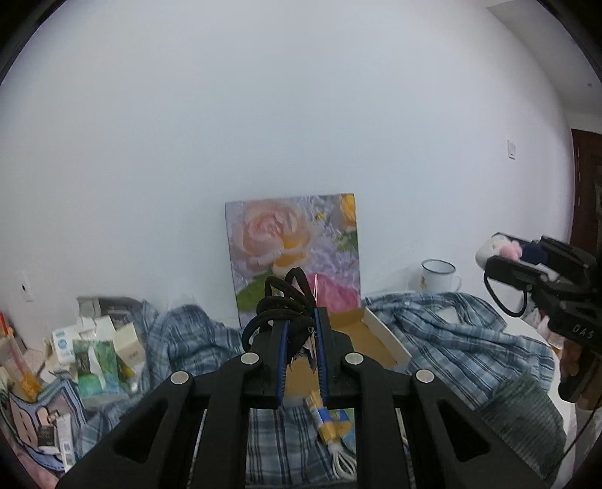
How far from the camera would you say pixel (219, 189) is?
(a) 47 centimetres (b) 22 centimetres
a
Is the open cardboard box at (370, 338) less than 100 centimetres out from the lens?
(a) Yes (b) No
a
From where this photo was taken, how far away is the rose painting at (293, 255)?
(a) 51 centimetres (b) 115 centimetres (c) 34 centimetres (d) 77 centimetres
a
Find the distance between the white mug at (438, 274) and the camera.
(a) 120 centimetres (b) 37 centimetres (c) 55 centimetres (d) 81 centimetres
c
Which is further off, the bunny at (496, 249) or the plaid cloth at (451, 331)?
(a) the bunny (b) the plaid cloth
b
Would pixel (193, 401) be farther from the viewpoint than pixel (150, 176)?
(a) Yes (b) No
b
Of the two, pixel (434, 140) and pixel (323, 91), which is closest to the camera?
(a) pixel (434, 140) (b) pixel (323, 91)
b
What distance is pixel (253, 203) from the camera at?
(a) 49 centimetres (b) 34 centimetres (c) 24 centimetres
a
